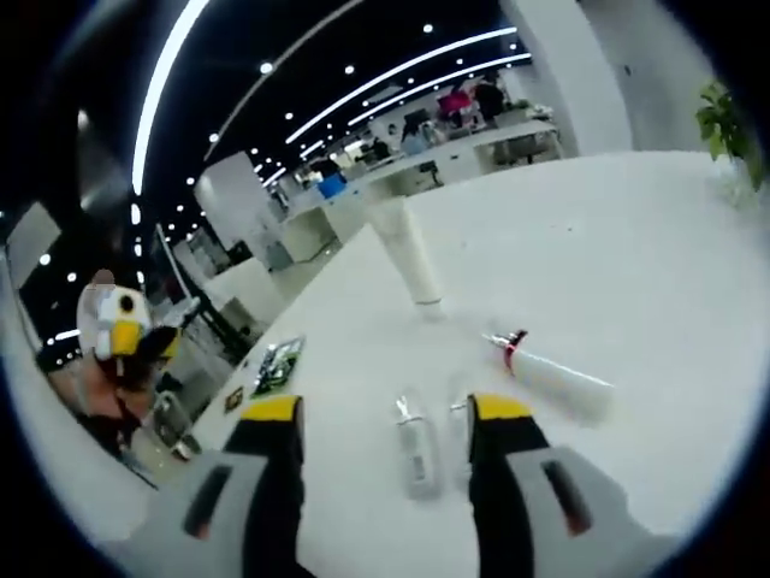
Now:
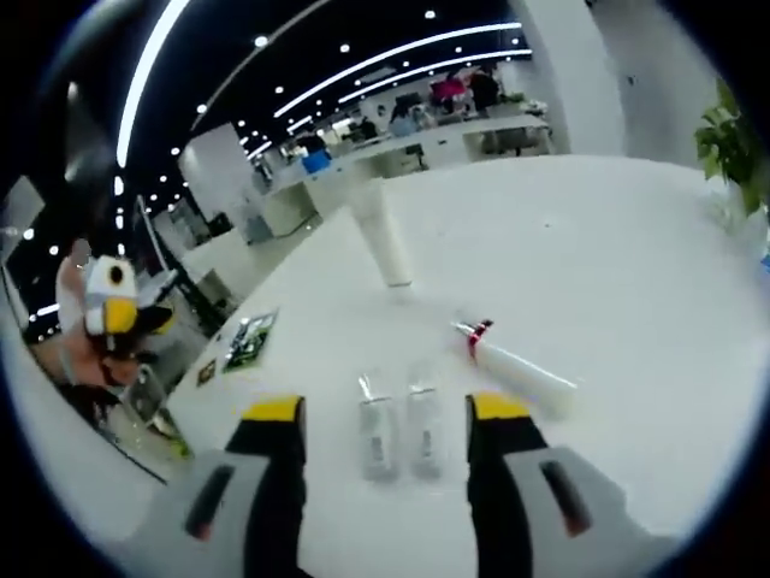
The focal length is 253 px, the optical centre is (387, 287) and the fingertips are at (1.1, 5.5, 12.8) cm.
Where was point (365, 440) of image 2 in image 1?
[406, 459]
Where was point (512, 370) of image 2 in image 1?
[551, 377]
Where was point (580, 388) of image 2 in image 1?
[617, 390]
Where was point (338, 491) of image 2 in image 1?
[380, 509]
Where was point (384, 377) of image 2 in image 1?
[420, 396]
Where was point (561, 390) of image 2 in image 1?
[599, 394]
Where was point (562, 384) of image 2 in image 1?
[600, 388]
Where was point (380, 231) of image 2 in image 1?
[405, 248]
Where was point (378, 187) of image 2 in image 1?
[401, 203]
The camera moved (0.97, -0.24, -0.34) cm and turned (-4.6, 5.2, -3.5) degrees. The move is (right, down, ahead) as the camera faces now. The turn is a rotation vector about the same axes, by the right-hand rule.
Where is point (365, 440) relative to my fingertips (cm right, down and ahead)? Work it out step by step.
Same point in image 1: (406, 459)
Lens distortion: too large to triangulate
Depth ≈ 20.6 cm
Right of the camera ≈ -2.1 cm
Down from the camera ≈ 14.4 cm
From the fingertips = (right, down, depth) − fingertips = (-2.1, 14.4, 20.6) − (1.1, 5.5, 12.8) = (-3.2, 8.9, 7.8) cm
If I closed now, would that point be between the fingertips? no
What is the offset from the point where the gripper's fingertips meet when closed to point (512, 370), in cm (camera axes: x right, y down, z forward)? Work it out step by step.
Same point in image 1: (551, 377)
Lens distortion: too large to triangulate
Depth ≈ 21.8 cm
Right of the camera ≈ 12.4 cm
Down from the camera ≈ 8.2 cm
From the fingertips = (right, down, depth) − fingertips = (12.4, 8.2, 21.8) − (1.1, 5.5, 12.8) = (11.3, 2.7, 9.0) cm
If I closed now, would that point be between the fingertips? no
